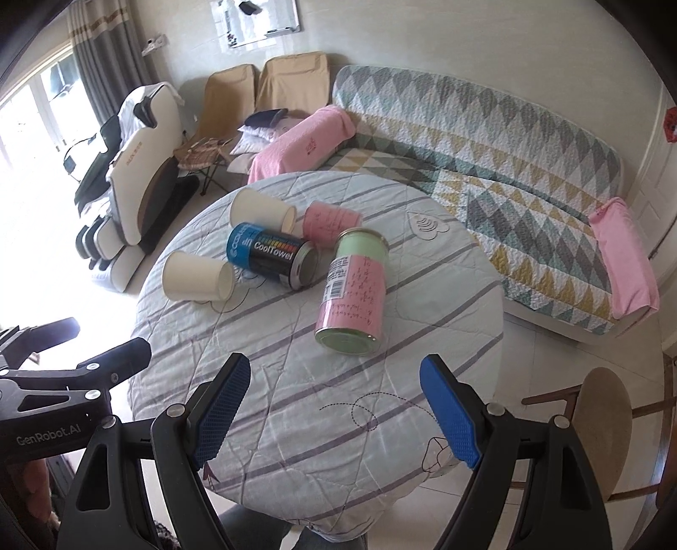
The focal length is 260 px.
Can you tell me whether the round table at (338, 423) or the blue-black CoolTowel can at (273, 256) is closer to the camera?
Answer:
round table
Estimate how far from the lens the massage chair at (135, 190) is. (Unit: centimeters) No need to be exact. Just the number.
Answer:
119
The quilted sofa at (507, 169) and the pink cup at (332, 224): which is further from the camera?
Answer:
quilted sofa
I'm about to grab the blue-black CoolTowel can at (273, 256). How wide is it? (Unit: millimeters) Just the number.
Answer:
58
